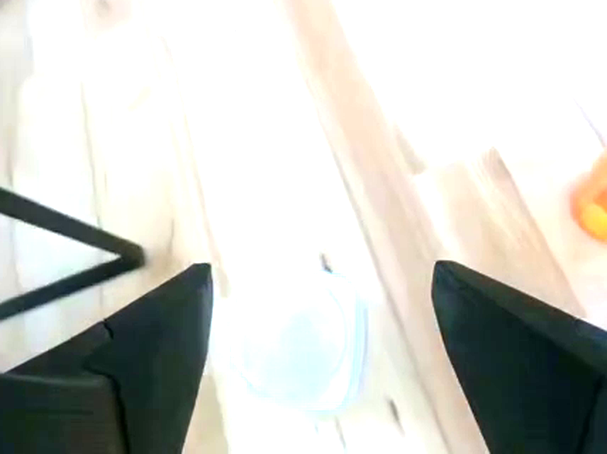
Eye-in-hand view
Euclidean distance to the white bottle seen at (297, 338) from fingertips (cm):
4.2
